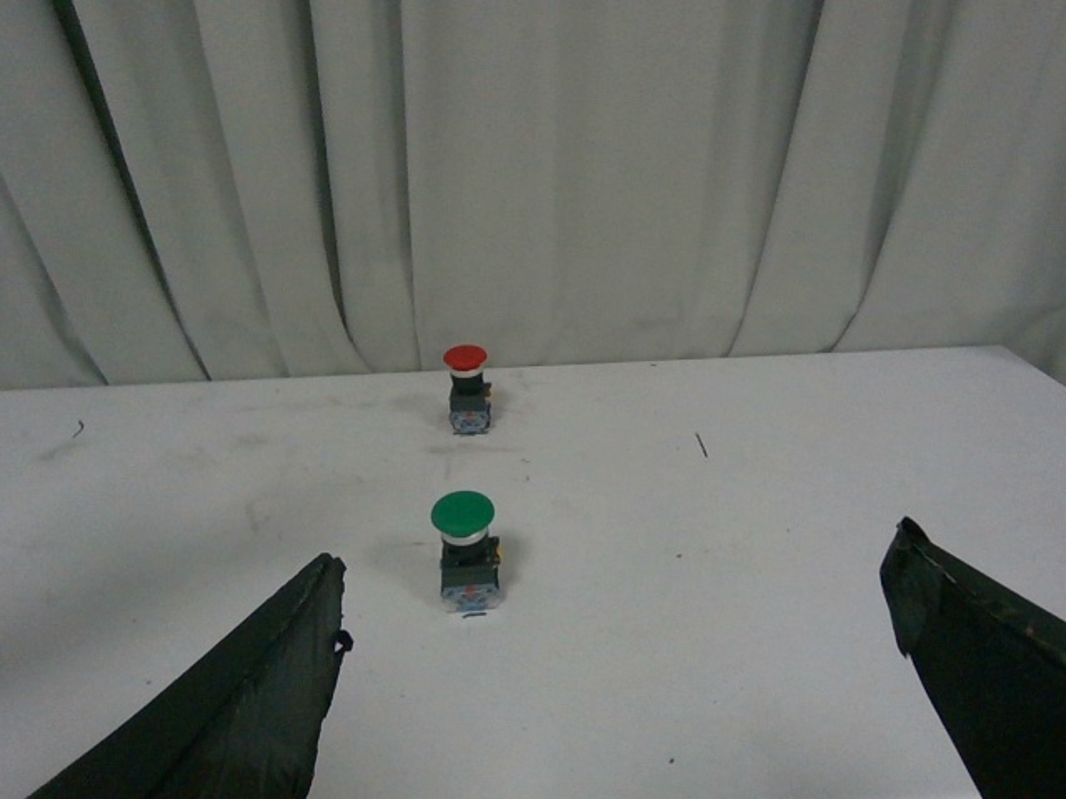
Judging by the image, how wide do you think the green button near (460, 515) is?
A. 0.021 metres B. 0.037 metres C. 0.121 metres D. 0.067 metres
B. 0.037 metres
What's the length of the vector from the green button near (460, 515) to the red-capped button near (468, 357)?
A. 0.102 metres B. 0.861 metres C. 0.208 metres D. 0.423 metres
C. 0.208 metres
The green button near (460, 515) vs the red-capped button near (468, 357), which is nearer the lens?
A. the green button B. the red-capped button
A. the green button
